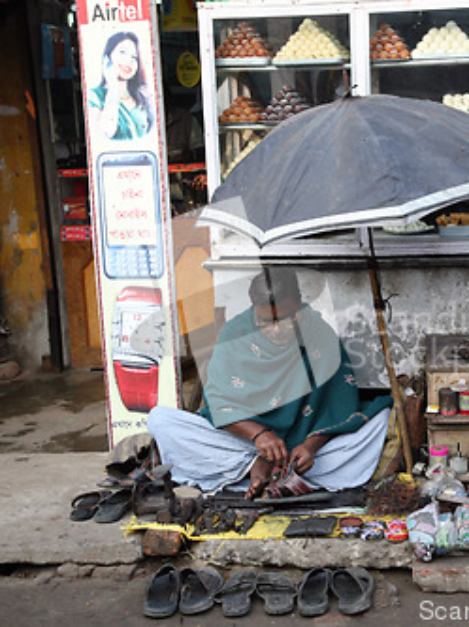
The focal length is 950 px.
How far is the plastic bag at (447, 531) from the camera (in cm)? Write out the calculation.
Edges: (446, 512), (446, 554)
Actual size across the line of sight: about 17.5 cm
Size in pixels = 554 - 512 = 42 px
Depth = focal length * actual size / size in pixels = 950 * 17.5 / 42 = 395.8 cm
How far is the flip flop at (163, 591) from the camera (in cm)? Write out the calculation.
Edges: (165, 565), (160, 619)
Actual size across the line of sight: about 23.0 cm
Size in pixels = sqrt((165 - 160)^2 + (619 - 565)^2) = 54 px
Depth = focal length * actual size / size in pixels = 950 * 23.0 / 54 = 404.6 cm
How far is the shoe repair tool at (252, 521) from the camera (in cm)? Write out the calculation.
Edges: (237, 532), (266, 507)
Actual size across the line of sight: about 17.9 cm
Size in pixels = sqrt((266 - 237)^2 + (532 - 507)^2) = 38 px
Depth = focal length * actual size / size in pixels = 950 * 17.9 / 38 = 447.5 cm
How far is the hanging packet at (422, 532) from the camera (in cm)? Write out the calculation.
Edges: (425, 505), (429, 561)
Actual size across the line of sight: about 24.0 cm
Size in pixels = sqrt((429 - 425)^2 + (561 - 505)^2) = 56 px
Depth = focal length * actual size / size in pixels = 950 * 24.0 / 56 = 407.1 cm
